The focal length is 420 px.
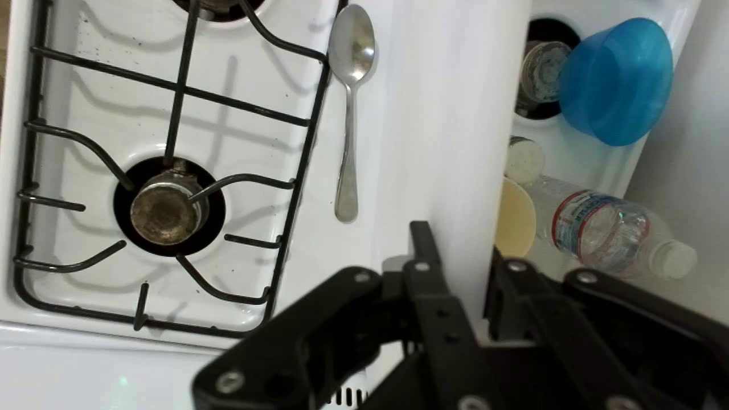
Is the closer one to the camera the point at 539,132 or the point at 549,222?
the point at 549,222

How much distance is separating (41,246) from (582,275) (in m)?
0.457

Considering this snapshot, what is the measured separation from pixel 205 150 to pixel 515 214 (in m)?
0.292

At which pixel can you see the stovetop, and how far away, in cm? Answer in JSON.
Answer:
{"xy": [326, 253], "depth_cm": 42.4}

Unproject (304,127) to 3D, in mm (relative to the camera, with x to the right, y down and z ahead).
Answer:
(-61, -77, 405)

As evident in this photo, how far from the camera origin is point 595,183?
47.5 centimetres

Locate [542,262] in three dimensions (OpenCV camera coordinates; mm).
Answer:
(203, 66, 483)

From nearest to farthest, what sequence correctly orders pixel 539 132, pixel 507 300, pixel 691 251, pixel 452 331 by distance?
1. pixel 452 331
2. pixel 507 300
3. pixel 691 251
4. pixel 539 132

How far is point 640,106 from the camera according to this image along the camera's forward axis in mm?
450

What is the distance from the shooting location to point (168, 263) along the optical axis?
16.65 inches

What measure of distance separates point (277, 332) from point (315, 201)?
12.51 inches

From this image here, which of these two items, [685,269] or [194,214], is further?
[194,214]

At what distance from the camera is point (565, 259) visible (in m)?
0.485

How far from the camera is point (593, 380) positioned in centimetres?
7.4

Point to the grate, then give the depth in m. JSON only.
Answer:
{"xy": [180, 89], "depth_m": 0.341}

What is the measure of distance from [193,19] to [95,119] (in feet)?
0.422

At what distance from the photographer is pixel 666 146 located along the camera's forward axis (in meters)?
0.475

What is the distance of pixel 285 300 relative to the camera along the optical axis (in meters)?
0.430

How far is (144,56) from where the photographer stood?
0.375 metres
